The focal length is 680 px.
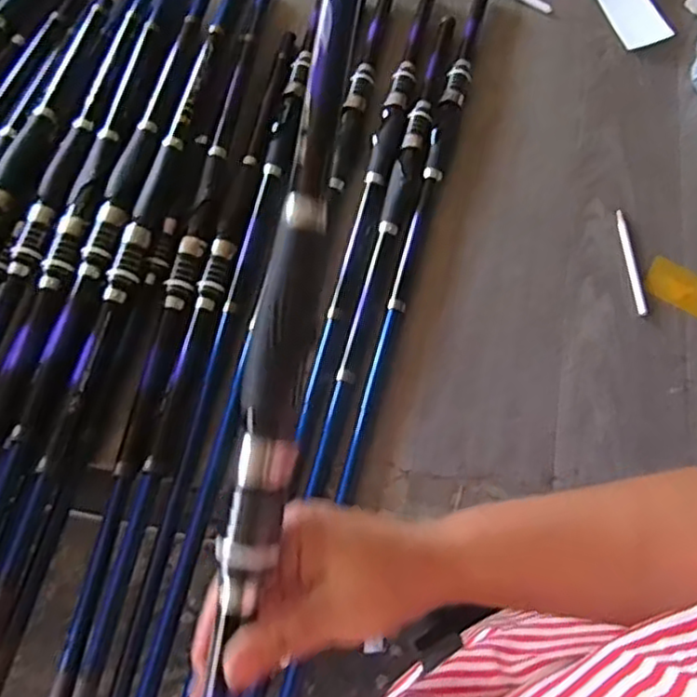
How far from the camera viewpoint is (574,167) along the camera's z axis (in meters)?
0.739

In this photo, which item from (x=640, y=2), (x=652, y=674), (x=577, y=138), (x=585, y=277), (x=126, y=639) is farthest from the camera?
(x=640, y=2)

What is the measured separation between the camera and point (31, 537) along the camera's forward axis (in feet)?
1.903

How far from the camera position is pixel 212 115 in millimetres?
733

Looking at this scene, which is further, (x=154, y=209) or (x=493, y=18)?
(x=493, y=18)

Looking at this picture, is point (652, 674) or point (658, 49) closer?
point (652, 674)

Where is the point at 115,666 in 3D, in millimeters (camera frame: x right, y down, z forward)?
(-170, 233, 563)

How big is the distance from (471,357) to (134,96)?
462 millimetres

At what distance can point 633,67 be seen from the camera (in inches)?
31.77

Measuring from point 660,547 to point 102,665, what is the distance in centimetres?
41.9

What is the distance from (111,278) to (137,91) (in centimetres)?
24.0

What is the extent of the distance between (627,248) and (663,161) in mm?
149

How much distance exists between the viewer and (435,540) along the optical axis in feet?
1.163

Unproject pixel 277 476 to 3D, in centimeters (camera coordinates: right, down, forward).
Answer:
(-3.1, 5.7, 32.9)

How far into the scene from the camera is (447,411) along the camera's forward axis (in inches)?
24.55

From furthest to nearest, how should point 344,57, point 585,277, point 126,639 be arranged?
point 585,277, point 126,639, point 344,57

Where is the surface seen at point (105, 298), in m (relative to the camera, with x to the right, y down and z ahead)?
(-0.217, -0.050, 0.641)

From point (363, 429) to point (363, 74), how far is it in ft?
1.398

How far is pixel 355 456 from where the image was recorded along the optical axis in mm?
609

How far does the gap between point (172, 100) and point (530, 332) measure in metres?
0.455

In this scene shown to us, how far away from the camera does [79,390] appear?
61.3cm

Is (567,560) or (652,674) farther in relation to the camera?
(567,560)

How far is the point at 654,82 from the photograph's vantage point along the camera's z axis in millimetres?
803
